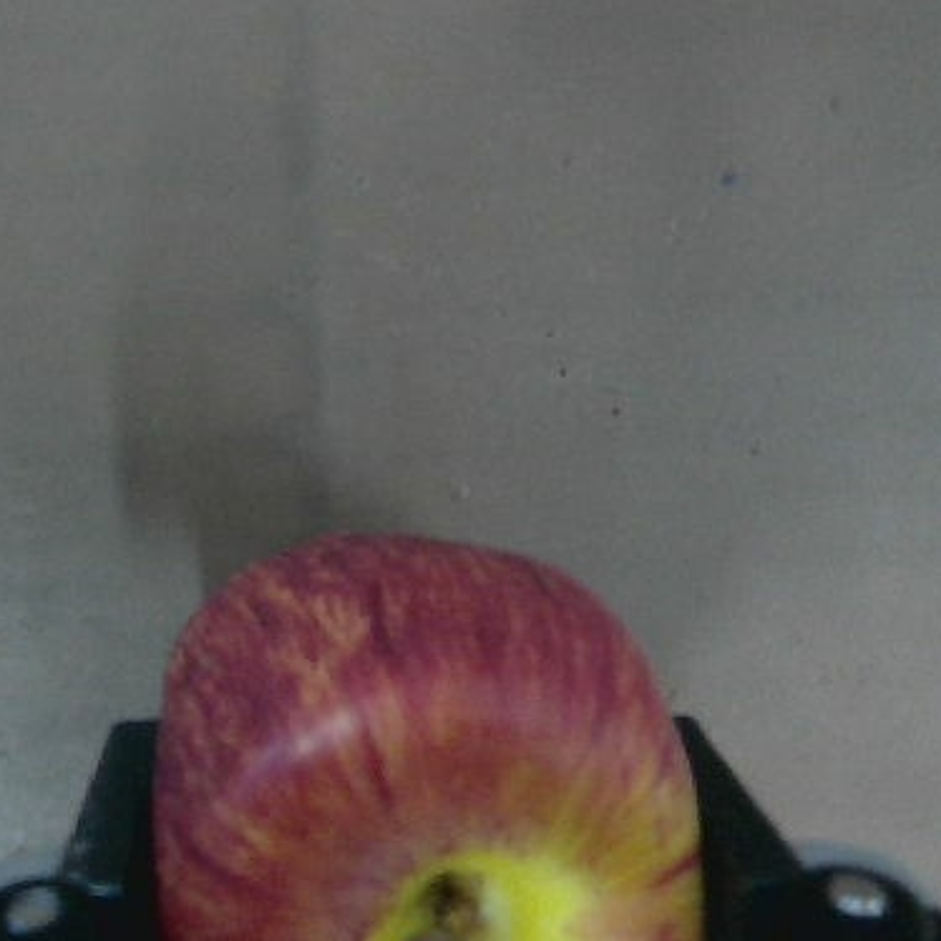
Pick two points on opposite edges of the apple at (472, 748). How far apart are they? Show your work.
Actual span ~ 5.5 cm
Opposite edges: (159, 748), (680, 748)
Span in the image = 680 - 159 = 521 px
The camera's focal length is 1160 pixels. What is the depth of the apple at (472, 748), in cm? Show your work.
Depth = focal length * actual span / span in the image = 1160 * 5.5 / 521 = 12.2 cm
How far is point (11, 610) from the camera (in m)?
0.165
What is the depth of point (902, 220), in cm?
16.8
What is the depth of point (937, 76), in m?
0.167
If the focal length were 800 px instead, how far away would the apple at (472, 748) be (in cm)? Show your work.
Depth = focal length * actual span / span in the image = 800 * 5.5 / 521 = 8.4 cm
